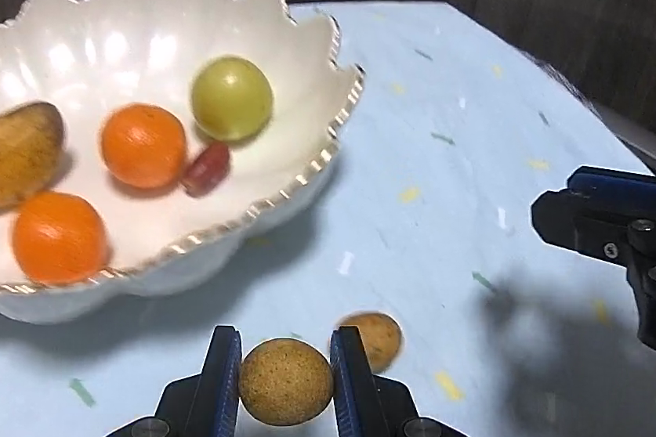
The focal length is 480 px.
Is the green fruit at (x=232, y=97) wider than 70 mm in width?
no
For the scalloped white bowl at (x=123, y=45) to end up horizontally centred in the image, which way sideways does it need to move?
right
If the robot picked up the red date, which way would it have to carry it in the image to reach the green fruit at (x=232, y=97), down or up?
up
Getting the scalloped white bowl at (x=123, y=45) to the green fruit at (x=232, y=97) means moving it which way on screen, right or left?
right
Which way does the red date have to go in the picture to reach the scalloped white bowl at (x=123, y=45)? Up or down?
up
